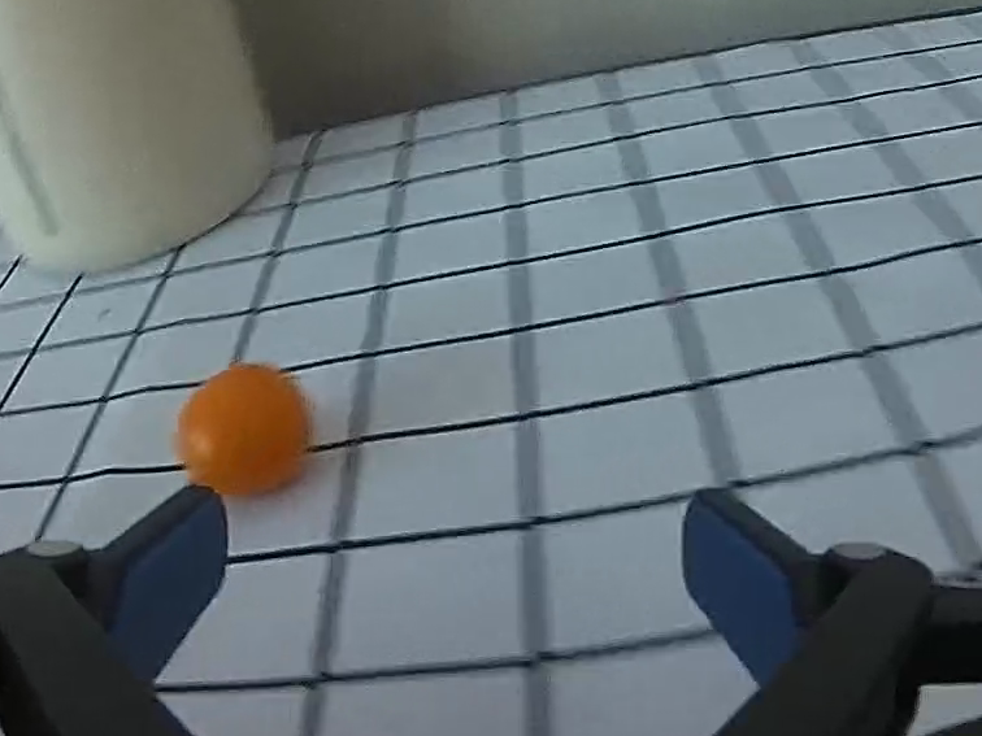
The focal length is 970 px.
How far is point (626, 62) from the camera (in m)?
0.49
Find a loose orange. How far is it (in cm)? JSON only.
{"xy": [243, 429], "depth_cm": 24.0}
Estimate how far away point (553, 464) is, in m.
0.24
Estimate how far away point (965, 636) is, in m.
0.08
